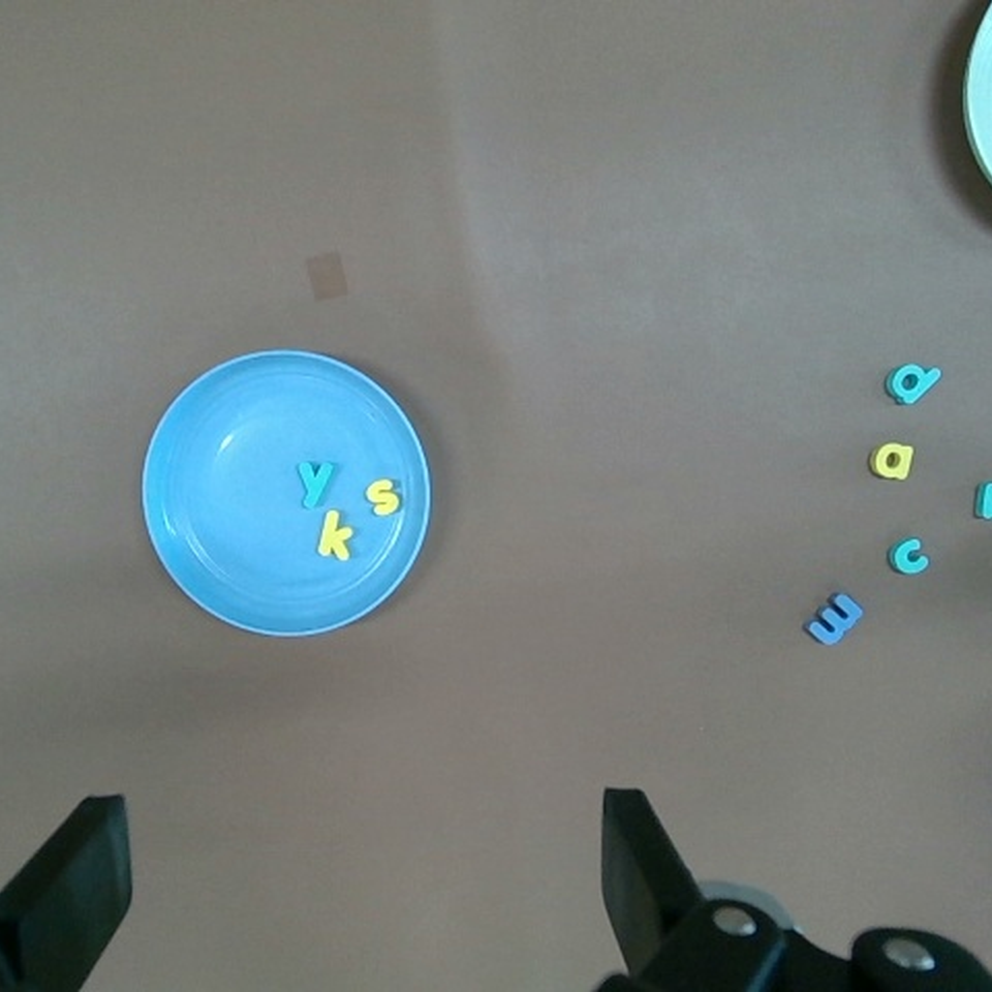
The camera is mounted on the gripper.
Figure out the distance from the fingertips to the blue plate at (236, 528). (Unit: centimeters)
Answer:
42.7
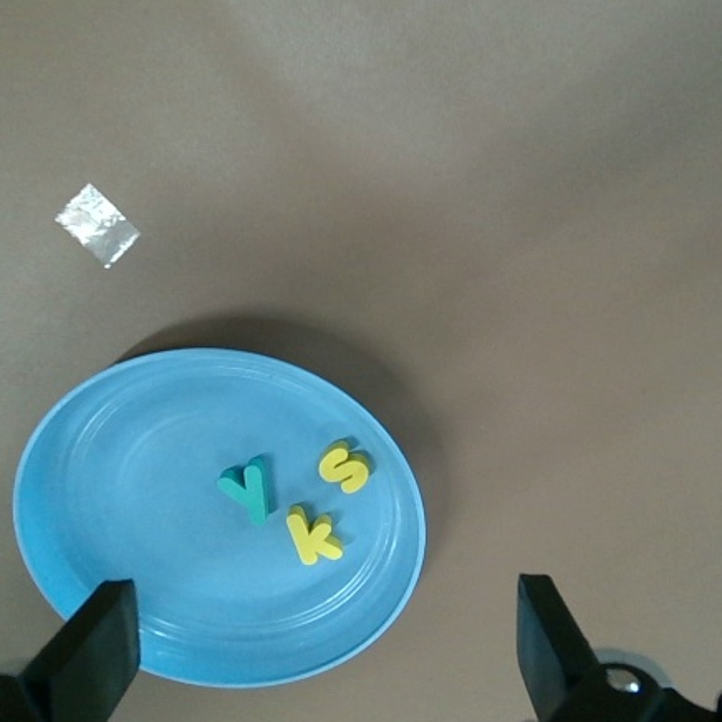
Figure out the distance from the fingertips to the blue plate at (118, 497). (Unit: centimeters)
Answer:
19.6
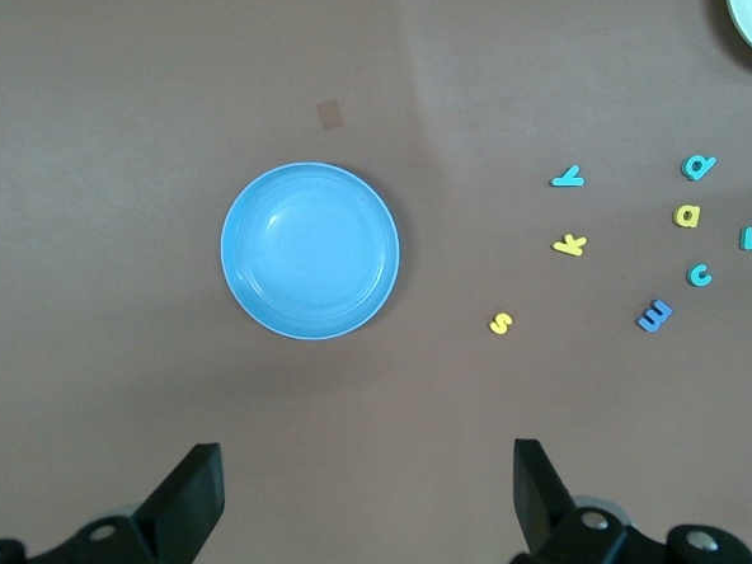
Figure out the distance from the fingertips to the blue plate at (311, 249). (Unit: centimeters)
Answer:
41.5
